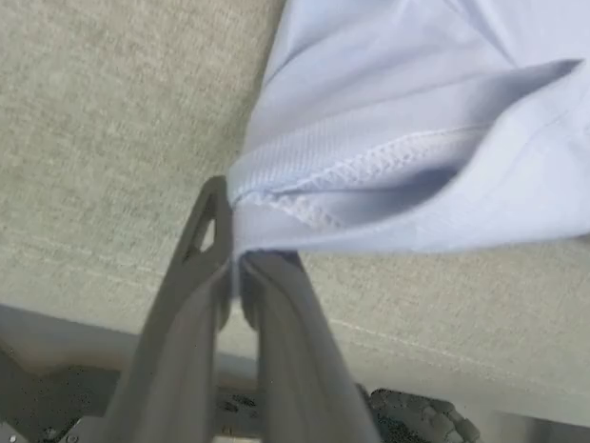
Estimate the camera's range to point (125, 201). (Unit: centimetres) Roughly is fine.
Roughly 13 centimetres.
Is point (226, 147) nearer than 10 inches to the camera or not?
Yes.
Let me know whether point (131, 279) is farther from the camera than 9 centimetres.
Yes.
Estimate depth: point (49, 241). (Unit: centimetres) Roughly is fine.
Roughly 13 centimetres.
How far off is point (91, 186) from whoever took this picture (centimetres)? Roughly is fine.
Roughly 13 centimetres.
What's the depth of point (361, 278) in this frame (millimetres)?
Roughly 190 millimetres.
